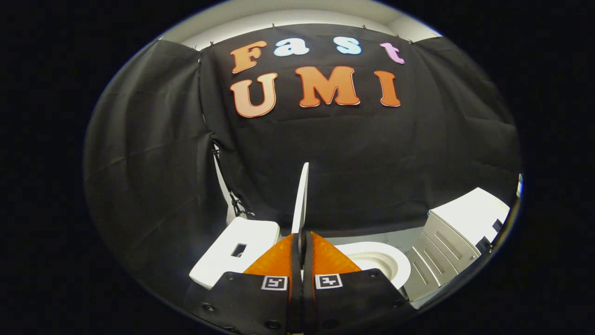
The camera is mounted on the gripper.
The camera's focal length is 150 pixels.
Distance between pixel column 234, row 135 and pixel column 180, row 140 please
(1) 1.6ft
(2) 3.5ft
(3) 0.8ft
(4) 0.4ft
Answer: 1
what is distance of pixel column 229, row 206 to the camera
(1) 5.1ft
(2) 3.1ft
(3) 13.9ft
(4) 8.4ft
Answer: 1
how far away is pixel column 234, row 135 from the camera in this shot
(1) 3.8ft
(2) 2.6ft
Answer: 1
What is the true 3D distance from pixel column 310, row 87 to pixel column 284, row 192?
(1) 1.6ft
(2) 3.4ft
(3) 7.1ft
Answer: 2
How far away from the viewer does pixel column 220, row 197 sit?
(1) 4.4ft
(2) 2.5ft
(3) 7.8ft
Answer: 1
How far from the camera would you say pixel column 284, row 192 is?
(1) 6.8ft
(2) 10.5ft
(3) 4.4ft
Answer: 3
